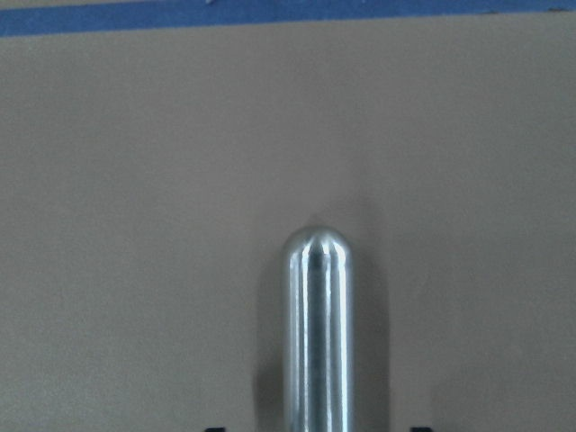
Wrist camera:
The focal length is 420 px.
(1) If I'm looking through this camera, how far away is the surface at (488,403) in m? Number only.
Solution: 0.154
(2) If you stretched a string from the surface at (228,366) straight to the surface at (488,403), how long would it be in m? Number only.
Solution: 0.097
(3) How much distance separates the camera from the surface at (228,366) in m? Number only.
Solution: 0.157
(4) Give an estimate of the distance between the surface at (448,28) and the surface at (123,394). Report lengths in m. Number only.
Solution: 0.180
